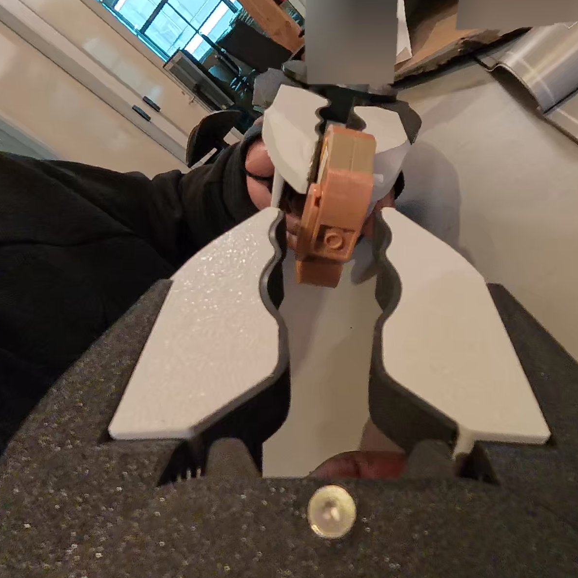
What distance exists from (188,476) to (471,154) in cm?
24.1

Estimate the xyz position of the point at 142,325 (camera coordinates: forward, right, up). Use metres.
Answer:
(0.086, -0.029, -0.006)

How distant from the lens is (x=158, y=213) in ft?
1.338

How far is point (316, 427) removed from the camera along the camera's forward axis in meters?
0.220

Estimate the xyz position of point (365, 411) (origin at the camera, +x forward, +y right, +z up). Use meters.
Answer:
(0.199, 0.039, -0.058)

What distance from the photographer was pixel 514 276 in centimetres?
16.8

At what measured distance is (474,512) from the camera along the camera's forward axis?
0.052 meters

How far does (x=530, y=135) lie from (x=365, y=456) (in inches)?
7.54

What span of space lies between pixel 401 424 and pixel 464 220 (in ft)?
0.557

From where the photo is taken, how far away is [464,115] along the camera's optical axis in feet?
0.858

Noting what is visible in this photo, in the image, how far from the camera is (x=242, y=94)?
9.484 feet

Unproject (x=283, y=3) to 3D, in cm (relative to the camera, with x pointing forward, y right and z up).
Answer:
(257.0, -3.3, 203.9)

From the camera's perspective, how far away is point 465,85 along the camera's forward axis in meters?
0.283

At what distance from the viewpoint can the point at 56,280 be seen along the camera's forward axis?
29.4cm

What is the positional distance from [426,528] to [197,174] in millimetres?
401

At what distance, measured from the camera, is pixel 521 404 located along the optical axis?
0.066 m
